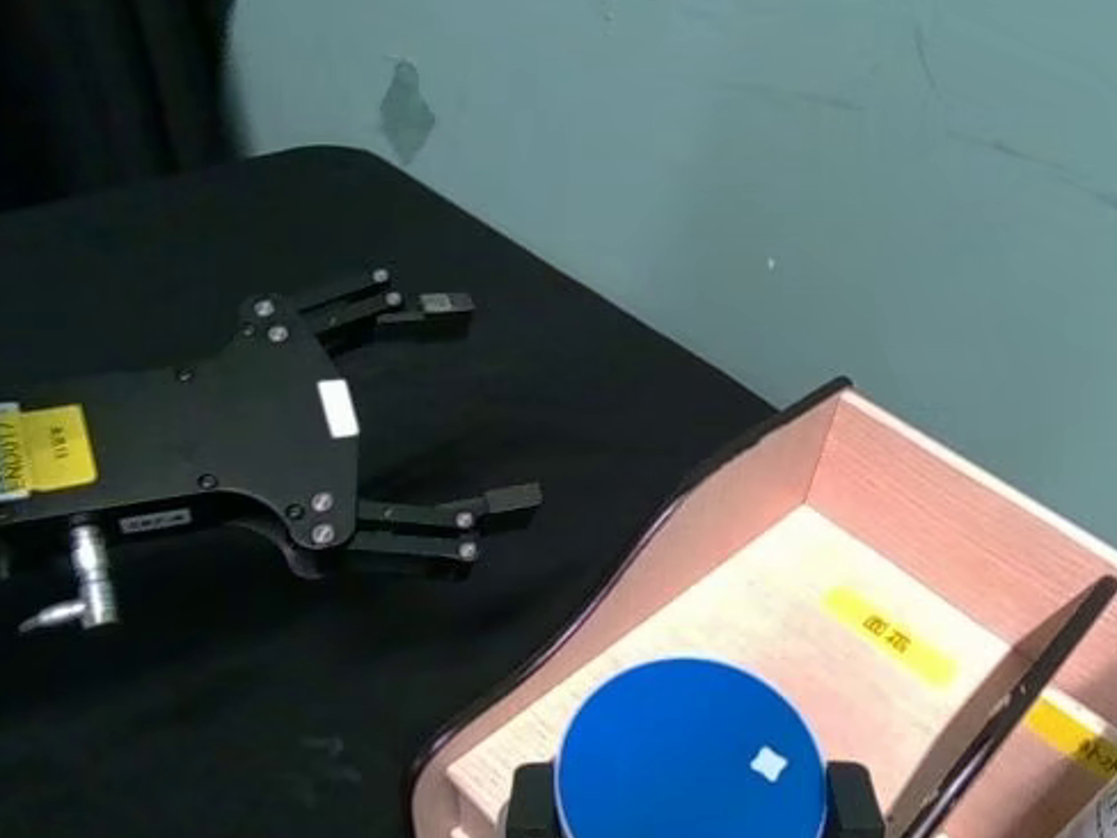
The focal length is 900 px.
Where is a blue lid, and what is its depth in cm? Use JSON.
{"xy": [692, 800], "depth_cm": 15.6}
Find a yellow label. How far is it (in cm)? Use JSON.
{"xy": [880, 628], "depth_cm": 30.9}
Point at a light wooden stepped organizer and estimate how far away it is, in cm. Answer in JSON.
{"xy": [850, 564], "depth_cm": 32.9}
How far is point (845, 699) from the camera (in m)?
0.287
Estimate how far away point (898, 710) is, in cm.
28.5
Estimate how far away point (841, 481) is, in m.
0.330
